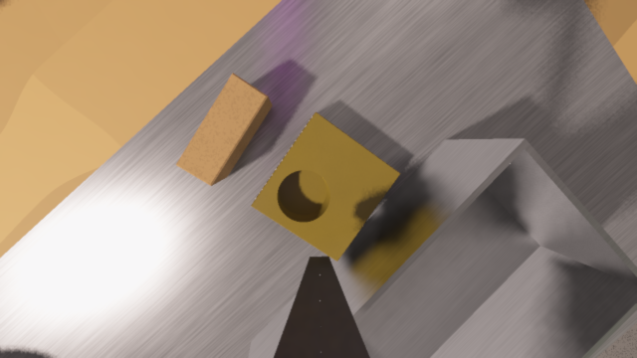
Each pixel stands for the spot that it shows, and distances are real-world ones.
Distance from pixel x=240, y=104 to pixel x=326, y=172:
6 centimeters
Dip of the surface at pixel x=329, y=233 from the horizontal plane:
0 deg
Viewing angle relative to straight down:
9 deg
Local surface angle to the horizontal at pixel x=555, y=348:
90 deg
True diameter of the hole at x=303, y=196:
3 centimeters
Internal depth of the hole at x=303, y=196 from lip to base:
2 centimeters
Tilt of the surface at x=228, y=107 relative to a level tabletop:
0 deg
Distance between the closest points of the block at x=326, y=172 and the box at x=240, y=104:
2 centimeters
